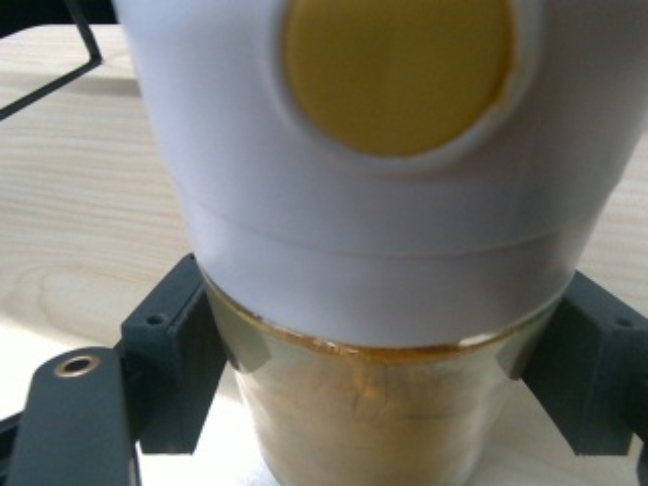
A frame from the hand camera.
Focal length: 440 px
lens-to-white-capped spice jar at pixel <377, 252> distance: 4.9 cm
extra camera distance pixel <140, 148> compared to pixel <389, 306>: 22.5 cm
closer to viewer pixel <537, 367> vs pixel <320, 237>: pixel <320, 237>
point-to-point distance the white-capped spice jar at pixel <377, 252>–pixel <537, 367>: 5.7 cm
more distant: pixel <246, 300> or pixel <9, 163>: pixel <9, 163>
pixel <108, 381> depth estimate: 6.1 cm
